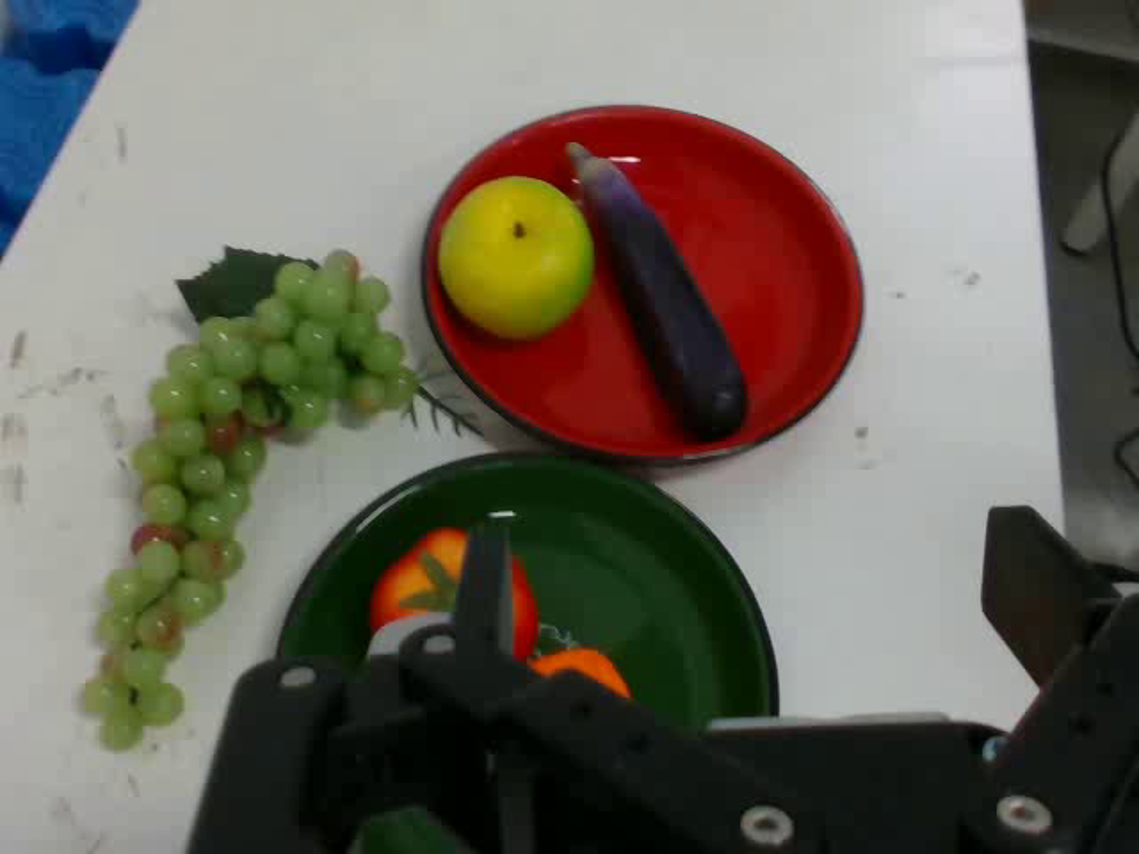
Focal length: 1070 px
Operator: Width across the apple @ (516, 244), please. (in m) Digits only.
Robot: 0.081
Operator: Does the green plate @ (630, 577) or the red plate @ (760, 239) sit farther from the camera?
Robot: red plate
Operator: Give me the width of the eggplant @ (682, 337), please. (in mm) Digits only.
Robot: 38
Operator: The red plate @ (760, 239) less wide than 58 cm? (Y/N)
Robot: Y.
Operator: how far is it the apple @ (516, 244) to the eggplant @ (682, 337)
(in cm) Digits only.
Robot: 9.7
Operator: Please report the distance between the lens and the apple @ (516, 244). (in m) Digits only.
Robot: 0.547
